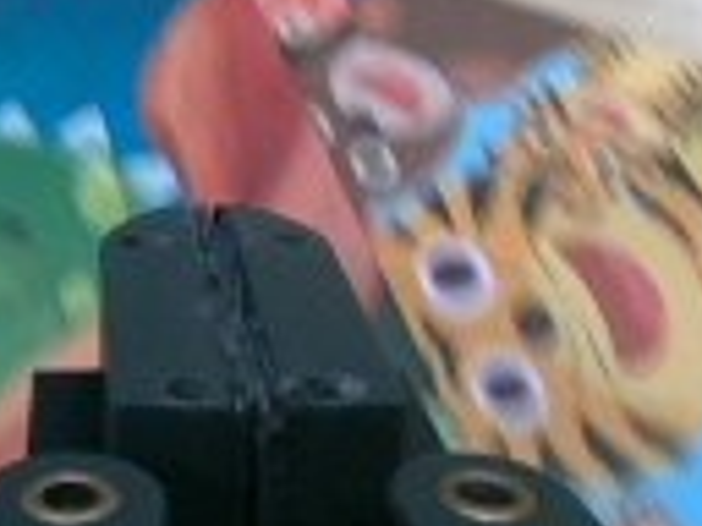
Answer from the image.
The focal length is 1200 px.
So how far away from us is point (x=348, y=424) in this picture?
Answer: 0.072 meters.
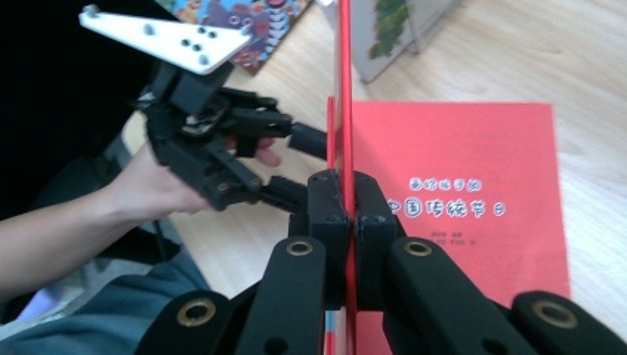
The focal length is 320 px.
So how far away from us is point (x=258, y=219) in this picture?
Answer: 0.371 meters.
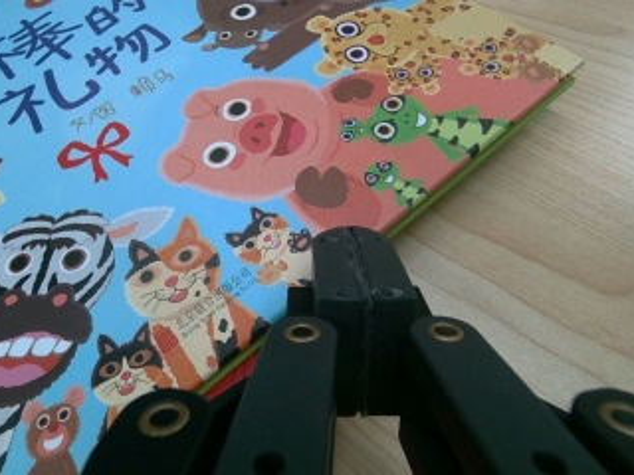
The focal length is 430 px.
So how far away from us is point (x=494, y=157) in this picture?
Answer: 0.145 meters.
